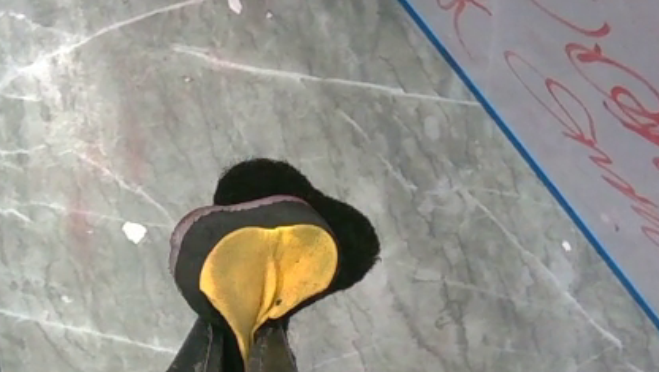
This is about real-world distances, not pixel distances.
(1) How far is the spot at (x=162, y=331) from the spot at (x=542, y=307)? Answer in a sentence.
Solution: I'd say 16.1 cm.
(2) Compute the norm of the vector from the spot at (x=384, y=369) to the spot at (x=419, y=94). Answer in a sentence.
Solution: It's about 11.7 cm.
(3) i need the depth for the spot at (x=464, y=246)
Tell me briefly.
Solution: Somewhere near 29.2 cm.
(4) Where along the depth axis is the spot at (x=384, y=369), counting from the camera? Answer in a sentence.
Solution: The spot at (x=384, y=369) sits about 28.8 cm away.
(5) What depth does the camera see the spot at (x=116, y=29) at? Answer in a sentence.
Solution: That's 29.9 cm.
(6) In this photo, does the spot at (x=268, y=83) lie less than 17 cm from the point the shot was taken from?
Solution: No.
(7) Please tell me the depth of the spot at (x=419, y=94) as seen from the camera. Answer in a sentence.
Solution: I'd say 29.7 cm.
